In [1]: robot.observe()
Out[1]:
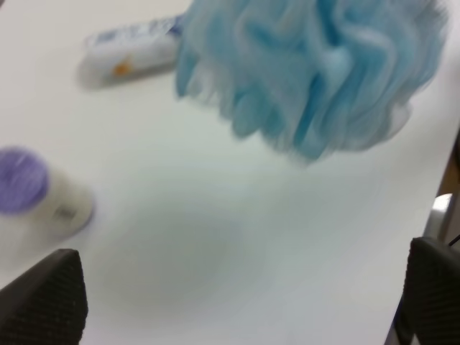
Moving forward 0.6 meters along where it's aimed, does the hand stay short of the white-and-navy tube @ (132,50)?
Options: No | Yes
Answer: No
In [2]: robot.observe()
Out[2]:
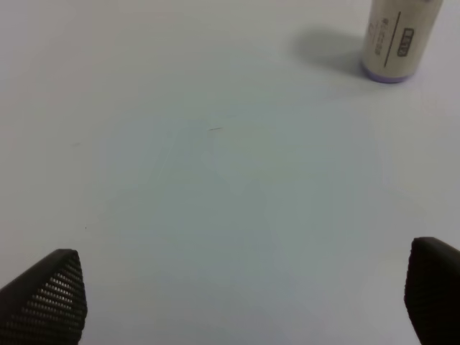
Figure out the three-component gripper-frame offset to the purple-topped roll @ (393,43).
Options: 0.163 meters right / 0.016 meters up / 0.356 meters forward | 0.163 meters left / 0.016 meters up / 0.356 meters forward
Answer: 0.163 meters right / 0.016 meters up / 0.356 meters forward
